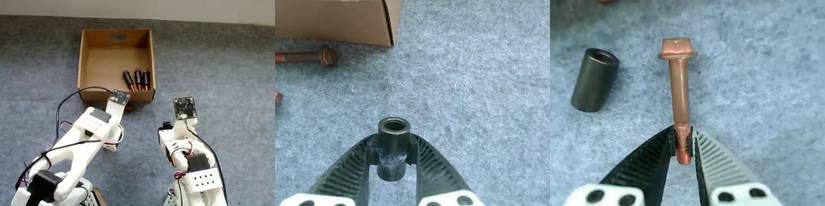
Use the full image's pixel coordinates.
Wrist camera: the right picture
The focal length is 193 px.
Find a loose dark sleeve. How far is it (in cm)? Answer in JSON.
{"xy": [594, 80], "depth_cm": 10.4}
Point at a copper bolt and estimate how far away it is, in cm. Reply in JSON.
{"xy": [678, 85], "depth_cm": 10.3}
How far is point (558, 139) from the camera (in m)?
0.14
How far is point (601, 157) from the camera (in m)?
0.14
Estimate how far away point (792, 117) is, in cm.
12.5
